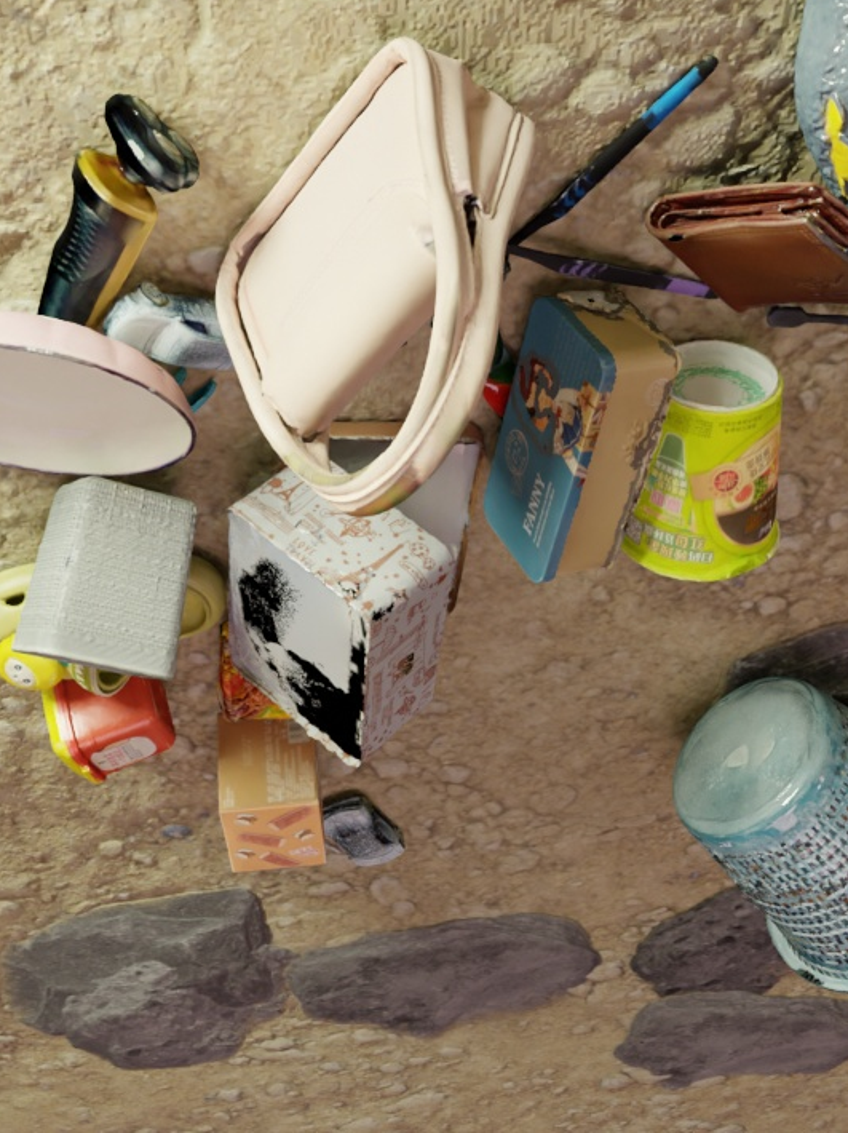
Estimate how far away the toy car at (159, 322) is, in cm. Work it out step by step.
Edge pixels: (102, 325), (230, 357)
True size ≈ 7.6 cm
Size in the image = √((230 - 102)² + (357 - 325)²) = 132 px
Focal length ≈ 1470 px
Distance from the camera = focal length · true size / size in the image = 1470 · 7.6 / 132 = 84.6 cm
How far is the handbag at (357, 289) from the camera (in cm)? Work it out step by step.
Edge pixels: (528, 117), (275, 452)
True size ≈ 21.0 cm
Size in the image = √((528 - 275)² + (452 - 117)²) = 420 px
Distance from the camera = focal length · true size / size in the image = 1470 · 21.0 / 420 = 73.5 cm
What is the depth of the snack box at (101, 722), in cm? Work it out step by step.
Edge pixels: (48, 729), (174, 729)
True size ≈ 9.3 cm
Size in the image = 174 - 48 = 126 px
Distance from the camera = focal length · true size / size in the image = 1470 · 9.3 / 126 = 108.5 cm
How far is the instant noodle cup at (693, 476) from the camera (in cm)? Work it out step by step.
Edge pixels: (751, 347), (686, 581)
True size ≈ 15.3 cm
Size in the image = √((751 - 686)² + (581 - 347)²) = 243 px
Distance from the camera = focal length · true size / size in the image = 1470 · 15.3 / 243 = 92.6 cm
